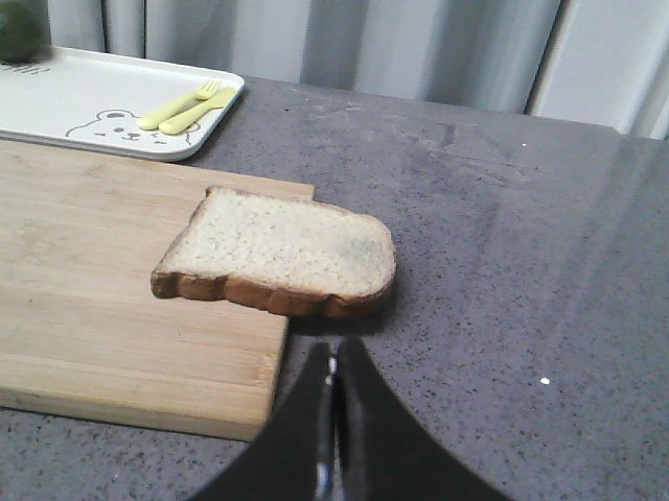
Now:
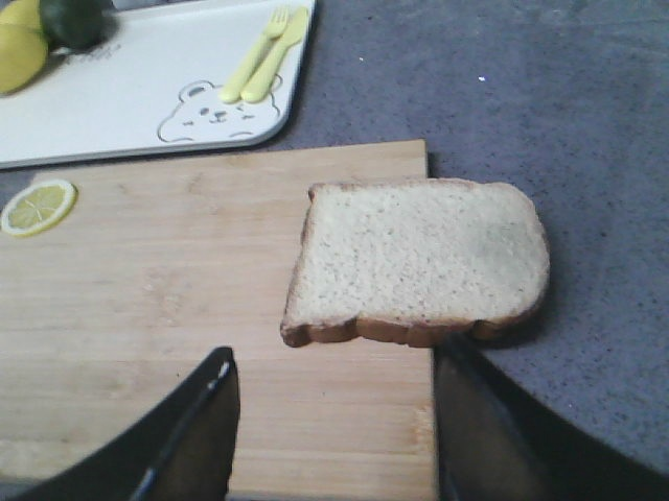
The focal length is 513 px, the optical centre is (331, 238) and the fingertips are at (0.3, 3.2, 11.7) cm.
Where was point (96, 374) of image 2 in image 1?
out of view
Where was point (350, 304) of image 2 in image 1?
[224, 266]
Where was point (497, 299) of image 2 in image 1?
[349, 284]
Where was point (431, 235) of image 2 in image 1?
[306, 235]
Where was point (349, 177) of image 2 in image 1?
[245, 189]
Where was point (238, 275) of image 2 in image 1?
[119, 239]
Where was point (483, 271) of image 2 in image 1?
[343, 265]
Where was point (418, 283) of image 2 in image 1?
[288, 263]
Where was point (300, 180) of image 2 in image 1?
[199, 187]
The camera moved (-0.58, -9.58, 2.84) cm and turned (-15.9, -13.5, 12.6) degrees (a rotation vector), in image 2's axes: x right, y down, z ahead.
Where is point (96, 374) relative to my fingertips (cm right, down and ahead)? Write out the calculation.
Same point in image 1: out of view, so can't triangulate
Estimated depth ≈ 29.3 cm
Right of the camera ≈ -13.2 cm
Down from the camera ≈ 7.7 cm
From the fingertips = (right, down, depth) - fingertips = (-13.2, 7.7, 29.3) - (0.3, 3.2, 11.7) = (-13.5, 4.5, 17.6) cm
Between the fingers? no
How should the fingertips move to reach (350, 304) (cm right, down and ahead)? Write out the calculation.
Same point in image 1: (224, 266)
Lens distortion: small
Corrected for the turn = (224, 266) rotated by (15.9, 13.5, -12.6) degrees = (338, 133)
Parallax in y = 133 - 304 = -171 px
Pixels from centre = 133 - 238 = -105 px
Depth = (focal length * move down - pixels from centre * move ahead) / parallax = (513 * (-9.58) - (-105) * 2.84) / (-171) = (-4914.54 - (-298.2)) / (-171) = -4616.34 / (-171) = 27.0 cm
Right of the camera = (x - centre x) * depth / focal length = (350 - 331) * 27.0 / 513 = 1.0 cm
Down from the camera = (y - centre y) * depth / focal length = (304 - 238) * 27.0 / 513 = 3.5 cm
From the fingertips = (right, down, depth) - fingertips = (1.0, 3.5, 27.0) - (0.3, 3.2, 11.7) = (0.7, 0.3, 15.3) cm
Between the fingers? no
